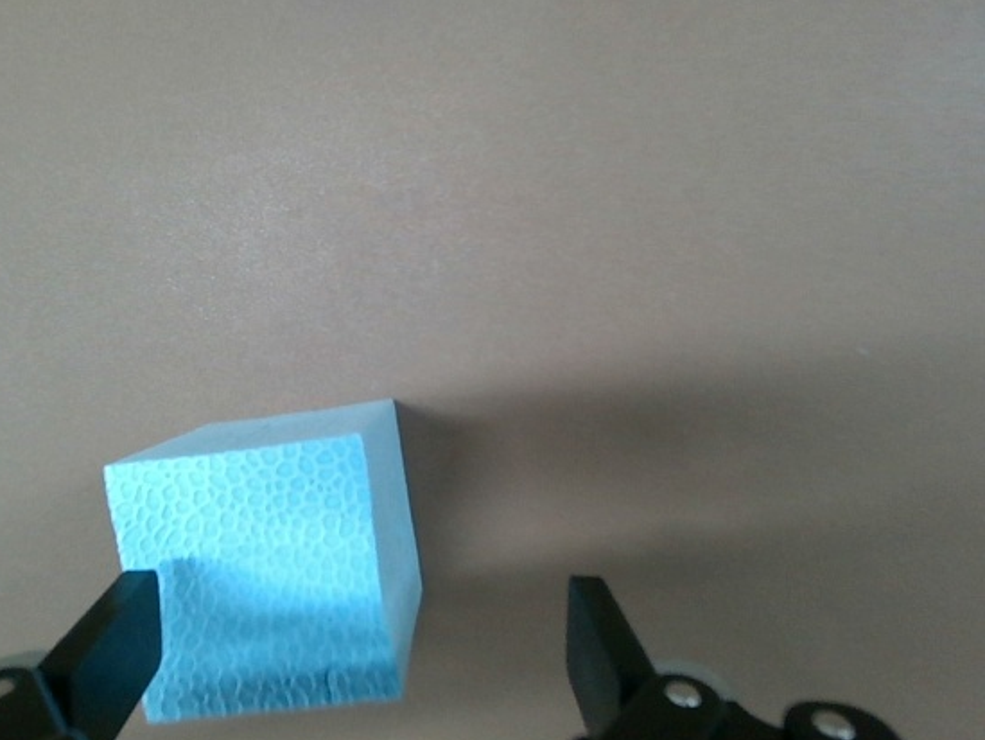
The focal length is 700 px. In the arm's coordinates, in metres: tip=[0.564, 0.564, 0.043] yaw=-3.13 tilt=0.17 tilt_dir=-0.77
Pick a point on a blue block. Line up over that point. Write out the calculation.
Blue block: pixel (270, 559)
Where the gripper would land: (369, 589)
Error right in the picture ~ -0.017 m
Error up in the picture ~ 0.013 m
Picture right, in the arm's axes = (cos(yaw), sin(yaw)) = (cos(-3.13), sin(-3.13)) = (-1.000, -0.012)
Picture up, in the arm's axes = (-sin(yaw), cos(yaw)) = (0.012, -1.000)
Move = error right * picture right + error up * picture up = -0.017 * (-1.000, -0.012) + 0.013 * (0.012, -1.000) = (0.017, -0.013) m
Goal = tip + move = (0.564, 0.564) + (0.017, -0.013) = (0.581, 0.551) m
Length of the move = sqrt(0.017**2 + (-0.013)**2) = 0.021 m
Lined up already (within 0.02 m)? 0.021 >= 0.02, so no
